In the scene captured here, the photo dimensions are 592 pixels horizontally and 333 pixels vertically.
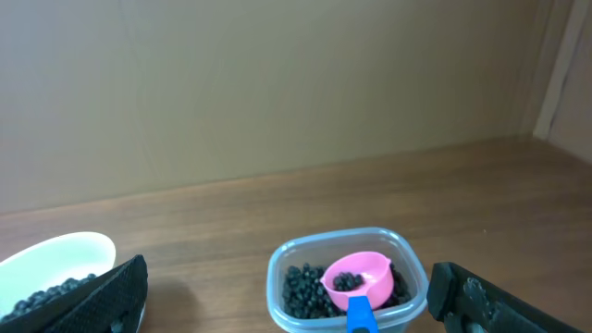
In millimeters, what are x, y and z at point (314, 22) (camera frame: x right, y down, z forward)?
(38, -246, 514)

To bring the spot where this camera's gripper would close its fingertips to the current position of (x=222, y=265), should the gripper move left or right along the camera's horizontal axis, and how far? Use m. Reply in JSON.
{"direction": "left", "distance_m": 0.104}

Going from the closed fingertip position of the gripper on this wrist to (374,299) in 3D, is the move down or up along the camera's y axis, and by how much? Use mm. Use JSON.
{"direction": "down", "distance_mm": 94}

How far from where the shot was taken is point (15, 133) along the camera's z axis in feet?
1.902

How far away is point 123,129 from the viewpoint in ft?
1.934

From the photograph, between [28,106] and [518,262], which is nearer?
[518,262]

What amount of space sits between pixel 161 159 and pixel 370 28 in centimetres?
48.2

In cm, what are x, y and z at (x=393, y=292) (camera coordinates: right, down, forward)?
(10.8, 13.5, 31.9)

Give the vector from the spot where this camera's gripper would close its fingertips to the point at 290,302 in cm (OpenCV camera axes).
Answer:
(-0.2, 11.3, 22.9)

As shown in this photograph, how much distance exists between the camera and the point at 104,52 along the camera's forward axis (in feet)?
1.695

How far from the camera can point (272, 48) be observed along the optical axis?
0.531 metres

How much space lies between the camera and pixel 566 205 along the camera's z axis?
44.8 centimetres

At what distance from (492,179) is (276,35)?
18.04 inches

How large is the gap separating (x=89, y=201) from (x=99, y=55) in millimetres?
328

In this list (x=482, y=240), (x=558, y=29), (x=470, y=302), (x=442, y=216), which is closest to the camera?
(x=470, y=302)

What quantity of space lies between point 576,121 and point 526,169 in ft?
0.438

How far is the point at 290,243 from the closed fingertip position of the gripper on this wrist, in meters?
0.267

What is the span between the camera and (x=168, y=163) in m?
0.632

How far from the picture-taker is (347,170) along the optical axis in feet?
2.044

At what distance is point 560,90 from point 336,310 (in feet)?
2.016

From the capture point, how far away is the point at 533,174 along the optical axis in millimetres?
526

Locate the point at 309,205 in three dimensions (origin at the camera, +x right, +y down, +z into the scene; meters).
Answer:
(0.030, 0.071, 0.537)

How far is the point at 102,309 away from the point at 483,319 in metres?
0.094

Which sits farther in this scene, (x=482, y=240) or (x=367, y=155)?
(x=367, y=155)

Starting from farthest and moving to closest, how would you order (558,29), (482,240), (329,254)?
(558,29)
(482,240)
(329,254)

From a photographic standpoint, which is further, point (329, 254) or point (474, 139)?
point (474, 139)

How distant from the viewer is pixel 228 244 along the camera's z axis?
18.89 inches
